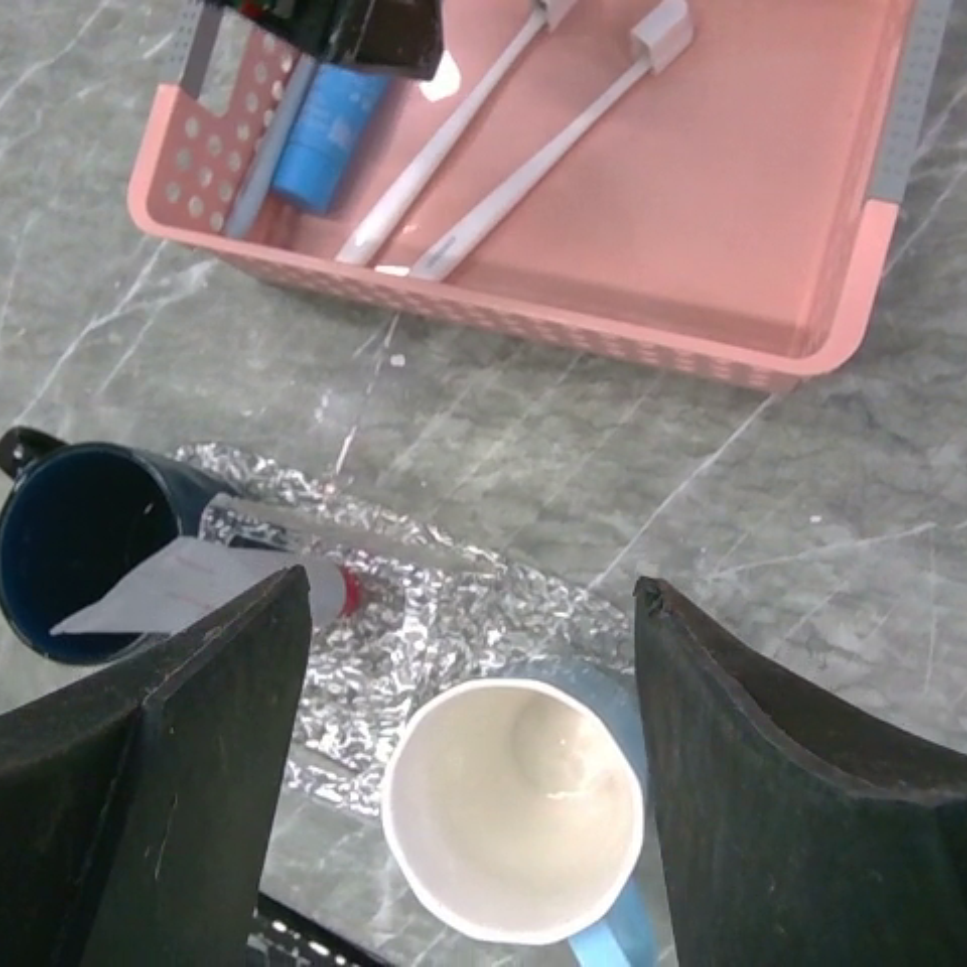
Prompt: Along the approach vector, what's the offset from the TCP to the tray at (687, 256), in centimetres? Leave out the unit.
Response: 24.6

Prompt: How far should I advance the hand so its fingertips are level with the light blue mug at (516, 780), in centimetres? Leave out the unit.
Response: 6.1

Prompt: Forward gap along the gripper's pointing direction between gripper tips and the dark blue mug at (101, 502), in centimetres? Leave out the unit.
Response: 16.4

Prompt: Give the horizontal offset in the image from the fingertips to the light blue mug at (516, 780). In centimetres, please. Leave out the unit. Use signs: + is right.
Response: 1.3

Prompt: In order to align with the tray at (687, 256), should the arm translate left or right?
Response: right

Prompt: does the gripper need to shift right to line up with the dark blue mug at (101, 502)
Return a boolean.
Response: false

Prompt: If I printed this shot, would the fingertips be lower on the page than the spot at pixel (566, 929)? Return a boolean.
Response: false

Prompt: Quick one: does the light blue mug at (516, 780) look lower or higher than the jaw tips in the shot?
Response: lower

